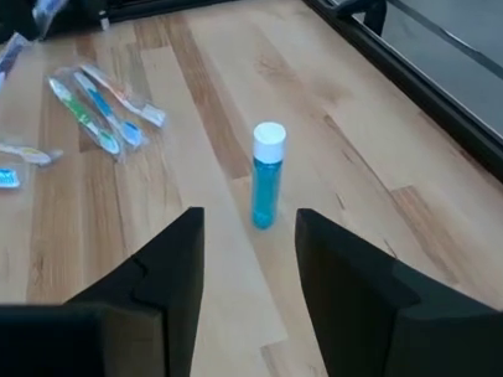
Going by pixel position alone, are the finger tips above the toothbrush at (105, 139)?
no

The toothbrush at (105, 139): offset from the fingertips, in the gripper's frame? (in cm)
12.2 to the left, 7.7 down, 30.4 forward

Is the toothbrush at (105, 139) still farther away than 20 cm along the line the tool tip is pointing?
yes

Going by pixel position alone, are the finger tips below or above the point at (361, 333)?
above

